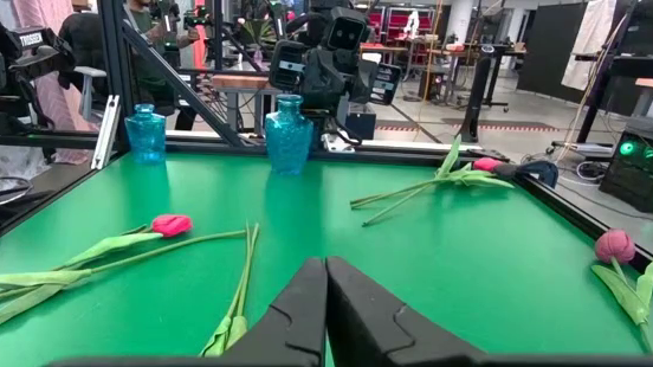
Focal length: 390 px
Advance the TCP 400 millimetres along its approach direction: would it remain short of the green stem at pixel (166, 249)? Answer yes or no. No
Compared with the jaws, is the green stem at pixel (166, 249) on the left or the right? left
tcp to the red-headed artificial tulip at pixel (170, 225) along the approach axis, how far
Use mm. 312
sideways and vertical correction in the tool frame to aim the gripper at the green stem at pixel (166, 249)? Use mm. left 135; down 134
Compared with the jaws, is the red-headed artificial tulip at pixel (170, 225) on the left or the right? left
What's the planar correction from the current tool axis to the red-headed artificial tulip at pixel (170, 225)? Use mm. left 135; down 117
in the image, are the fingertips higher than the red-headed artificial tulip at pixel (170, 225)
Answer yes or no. No
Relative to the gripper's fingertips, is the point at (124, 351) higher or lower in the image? Lower
